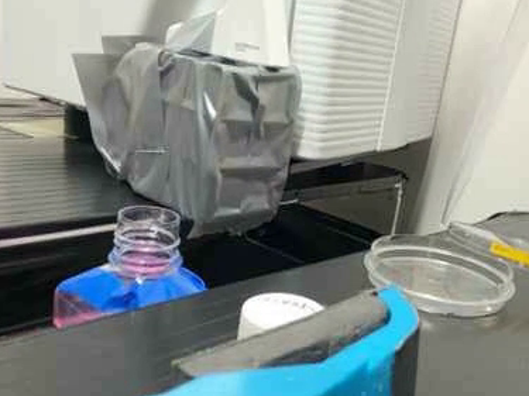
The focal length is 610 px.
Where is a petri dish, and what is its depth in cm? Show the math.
Pixel: (445, 279)
Opposite edges: (373, 242), (503, 305)
Size in the image = √((503 − 373)² + (305 − 242)²) = 144 px
True size ≈ 9.5 cm
Distance = focal length × true size ÷ size in the image = 610 × 9.5 ÷ 144 = 40.2 cm
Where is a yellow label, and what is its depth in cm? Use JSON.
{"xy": [507, 251], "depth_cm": 44.7}
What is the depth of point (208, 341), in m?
0.281
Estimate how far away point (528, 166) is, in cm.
74.9
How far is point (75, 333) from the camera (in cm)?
27.2
